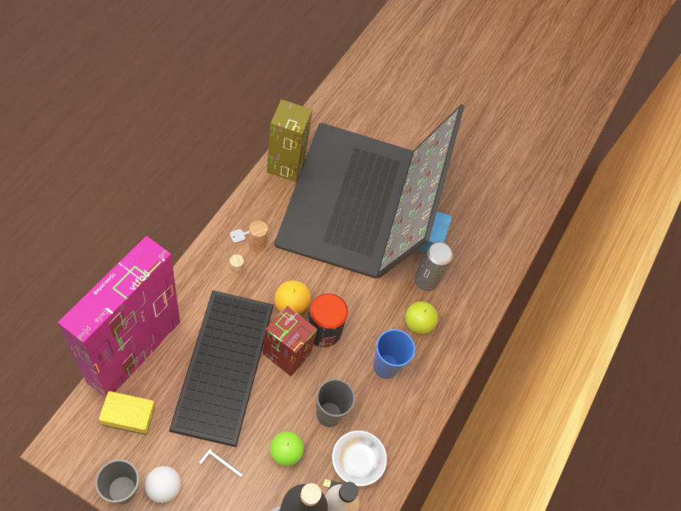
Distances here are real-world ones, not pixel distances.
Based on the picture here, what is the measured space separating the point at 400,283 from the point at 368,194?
0.225 meters

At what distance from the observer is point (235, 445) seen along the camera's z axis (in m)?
1.505

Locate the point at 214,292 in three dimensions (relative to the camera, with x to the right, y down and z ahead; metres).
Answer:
(-0.259, 0.077, 1.643)

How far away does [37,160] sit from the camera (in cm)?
261.8

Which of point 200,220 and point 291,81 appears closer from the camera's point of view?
point 200,220

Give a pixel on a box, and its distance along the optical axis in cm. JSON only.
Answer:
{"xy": [289, 341], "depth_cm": 148.7}

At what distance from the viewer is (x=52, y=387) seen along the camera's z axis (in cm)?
228.1

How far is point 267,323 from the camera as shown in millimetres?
1627

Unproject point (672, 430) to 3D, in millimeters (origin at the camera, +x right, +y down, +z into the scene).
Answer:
(1023, 538, 2459)

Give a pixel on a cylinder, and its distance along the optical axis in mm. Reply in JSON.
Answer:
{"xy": [257, 235], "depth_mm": 1654}

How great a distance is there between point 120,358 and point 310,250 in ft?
1.555

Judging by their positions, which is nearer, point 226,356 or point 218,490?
point 218,490

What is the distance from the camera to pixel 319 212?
5.792ft

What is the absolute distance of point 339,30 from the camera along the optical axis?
3.046 meters

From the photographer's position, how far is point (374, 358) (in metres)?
1.597

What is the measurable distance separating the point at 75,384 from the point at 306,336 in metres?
1.082

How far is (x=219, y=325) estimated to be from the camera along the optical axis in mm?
1608

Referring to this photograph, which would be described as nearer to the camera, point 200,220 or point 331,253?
point 331,253

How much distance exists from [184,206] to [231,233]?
0.933 m
